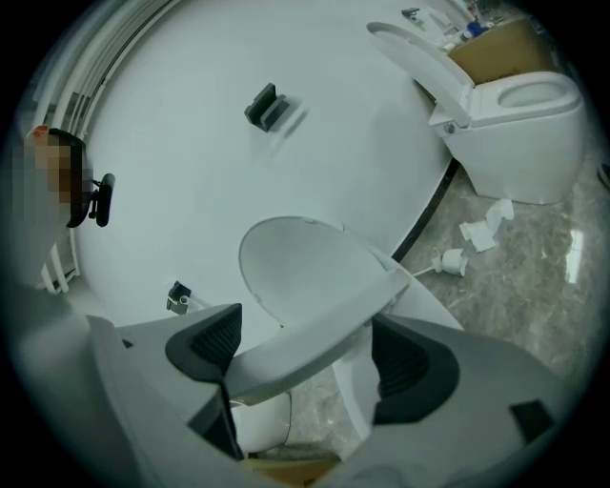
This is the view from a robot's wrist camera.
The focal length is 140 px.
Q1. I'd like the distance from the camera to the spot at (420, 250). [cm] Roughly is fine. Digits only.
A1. 71

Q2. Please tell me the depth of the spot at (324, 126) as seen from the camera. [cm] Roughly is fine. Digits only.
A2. 53

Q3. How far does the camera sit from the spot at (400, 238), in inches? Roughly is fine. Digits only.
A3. 30

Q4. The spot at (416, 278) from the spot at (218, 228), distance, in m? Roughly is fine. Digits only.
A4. 1.04

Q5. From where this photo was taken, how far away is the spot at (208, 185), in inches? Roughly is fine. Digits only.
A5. 22

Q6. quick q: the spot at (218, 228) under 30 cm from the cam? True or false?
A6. False.

